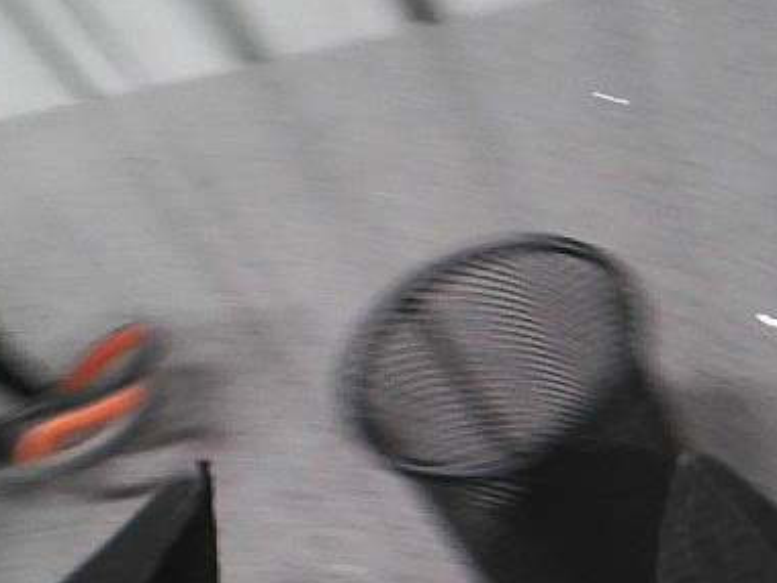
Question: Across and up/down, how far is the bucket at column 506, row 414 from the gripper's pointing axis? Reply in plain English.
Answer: Move 2.4 cm to the right and 9.2 cm down.

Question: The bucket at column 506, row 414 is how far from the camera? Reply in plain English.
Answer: Roughly 33.6 cm.

